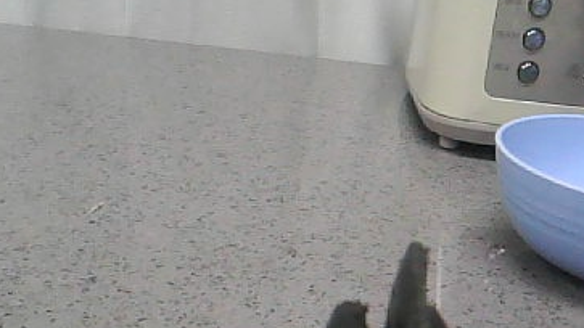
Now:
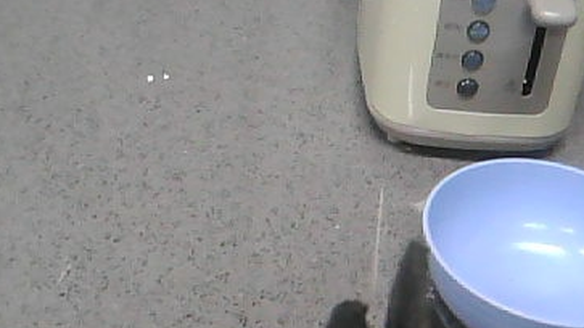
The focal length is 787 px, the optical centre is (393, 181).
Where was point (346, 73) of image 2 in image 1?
[393, 105]
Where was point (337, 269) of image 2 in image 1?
[395, 222]
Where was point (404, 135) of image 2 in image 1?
[460, 132]
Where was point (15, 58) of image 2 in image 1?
[60, 77]
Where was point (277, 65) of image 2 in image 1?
[323, 96]
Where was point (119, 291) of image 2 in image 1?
[155, 221]
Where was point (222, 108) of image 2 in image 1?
[268, 117]
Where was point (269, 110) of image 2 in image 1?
[316, 121]
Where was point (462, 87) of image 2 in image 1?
[522, 71]
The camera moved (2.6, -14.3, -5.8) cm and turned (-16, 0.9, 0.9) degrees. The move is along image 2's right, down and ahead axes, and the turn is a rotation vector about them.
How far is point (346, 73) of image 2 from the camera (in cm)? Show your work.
Match in image 1: (393, 105)
Lens distortion: small
Corrected for the turn = (393, 105) rotated by (16, -0.9, -0.9) degrees = (377, -129)
Shift in y = -129 - 73 = -202 px
Pixels from centre = -129 - 181 = -310 px
Depth = (focal length * move down - pixels from centre * move ahead) / shift = (787 * (-14.3) - (-310) * (-5.8)) / (-202) = (-11254.1 - 1798) / (-202) = -13052.1 / (-202) = 64.6 cm
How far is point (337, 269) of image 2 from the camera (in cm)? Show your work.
Match in image 1: (395, 222)
Lens distortion: small
Corrected for the turn = (395, 222) rotated by (16, -0.9, -0.9) degrees = (381, -1)
Shift in y = -1 - 269 = -270 px
Pixels from centre = -1 - 181 = -182 px
Depth = (focal length * move down - pixels from centre * move ahead) / shift = (787 * (-14.3) - (-182) * (-5.8)) / (-270) = (-11254.1 - 1055.6) / (-270) = -12309.7 / (-270) = 45.6 cm
